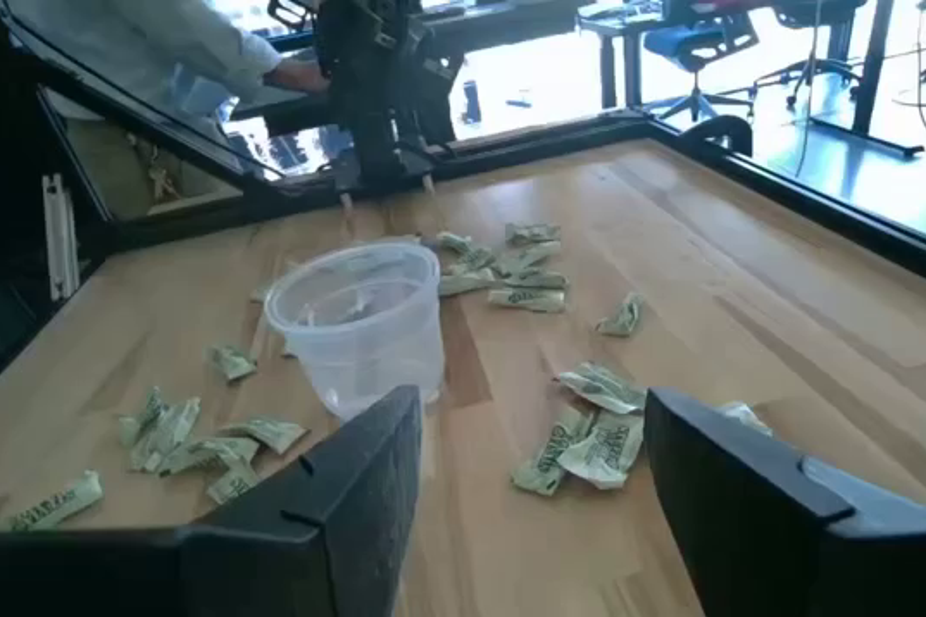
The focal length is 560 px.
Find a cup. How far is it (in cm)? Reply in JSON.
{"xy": [357, 328], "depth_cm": 29.6}
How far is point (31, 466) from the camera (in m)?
0.368
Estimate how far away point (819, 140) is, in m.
2.880
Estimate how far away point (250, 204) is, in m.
0.711
